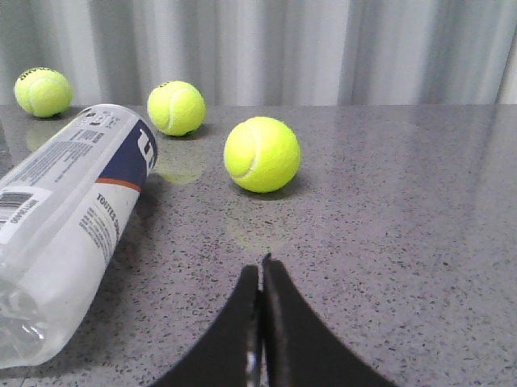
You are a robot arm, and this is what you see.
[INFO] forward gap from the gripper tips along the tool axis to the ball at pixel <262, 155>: 8 in
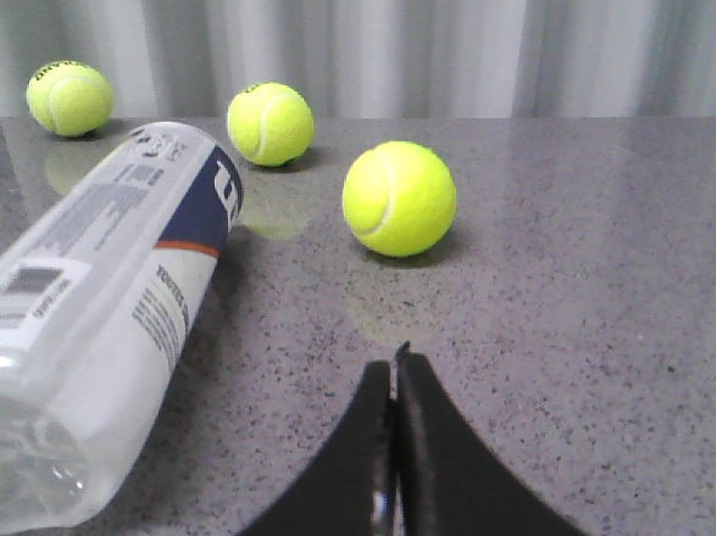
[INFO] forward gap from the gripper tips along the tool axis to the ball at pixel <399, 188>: 8 in
